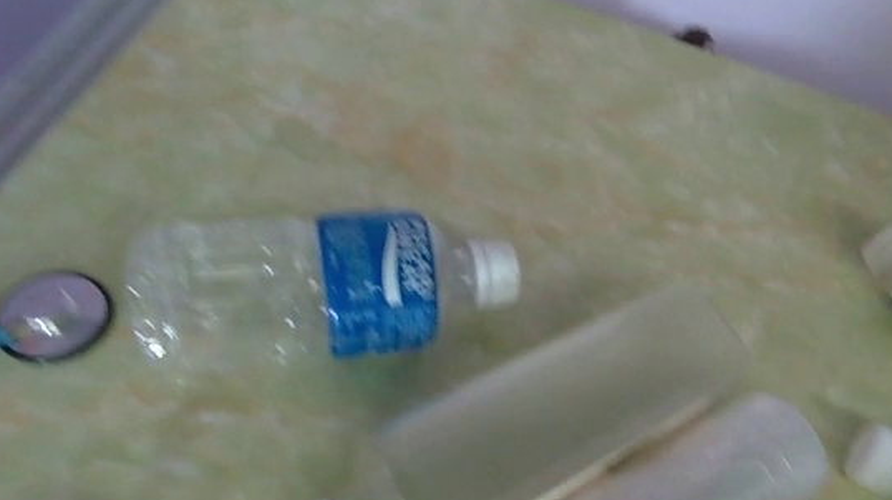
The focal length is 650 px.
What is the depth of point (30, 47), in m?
0.41
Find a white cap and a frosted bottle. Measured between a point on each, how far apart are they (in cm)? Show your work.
White cap: at (881, 461), depth ≈ 31.2 cm
Frosted bottle: at (239, 292), depth ≈ 25.4 cm
Gap across the image ≈ 29.6 cm
Depth gap = 31.2 − 25.4 = 5.8 cm
Distance = √(gap across the image² + depth gap²) = √(29.6² + 5.8²) = 30.2 cm
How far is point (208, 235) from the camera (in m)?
0.26
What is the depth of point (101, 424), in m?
0.27
